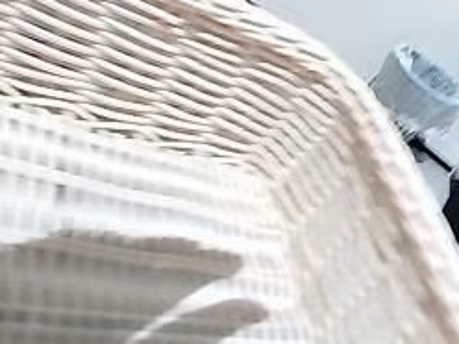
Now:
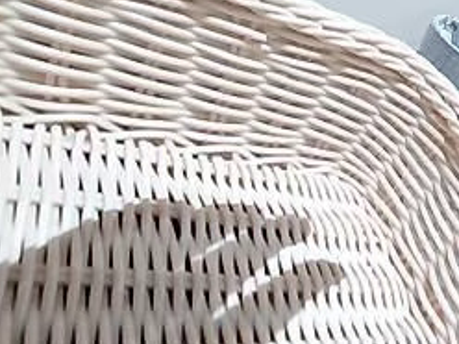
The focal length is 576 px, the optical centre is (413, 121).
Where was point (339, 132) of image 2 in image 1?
[251, 125]
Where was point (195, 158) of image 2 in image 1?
[96, 134]
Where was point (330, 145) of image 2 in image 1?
[240, 137]
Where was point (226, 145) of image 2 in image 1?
[132, 125]
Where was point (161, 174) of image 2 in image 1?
[56, 145]
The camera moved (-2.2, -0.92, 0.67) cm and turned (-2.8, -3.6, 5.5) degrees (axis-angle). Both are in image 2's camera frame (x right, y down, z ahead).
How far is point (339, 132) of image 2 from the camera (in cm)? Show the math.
Match in image 1: (251, 125)
Lens distortion: small
Corrected for the turn = (251, 125) rotated by (2.8, 3.6, -5.5) degrees = (289, 111)
Shift in x = 289 − 339 = -50 px
Pixels from centre = 289 − 413 = -124 px
Depth = (focal length × move right − pixels from centre × move ahead) ÷ shift = (576 × (-2.2) − (-124) × 0.67) ÷ (-50) = (-1267.2 − (-83.08)) ÷ (-50) = -1184.12 ÷ (-50) = 23.7 cm
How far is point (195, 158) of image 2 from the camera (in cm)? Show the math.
Match in image 1: (96, 134)
Lens distortion: small
Corrected for the turn = (96, 134) rotated by (2.8, 3.6, -5.5) degrees = (143, 134)
Shift in x = 143 − 195 = -52 px
Pixels from centre = 143 − 413 = -270 px
Depth = (focal length × move right − pixels from centre × move ahead) ÷ shift = (576 × (-2.2) − (-270) × 0.67) ÷ (-52) = (-1267.2 − (-180.9)) ÷ (-52) = -1086.3 ÷ (-52) = 20.9 cm
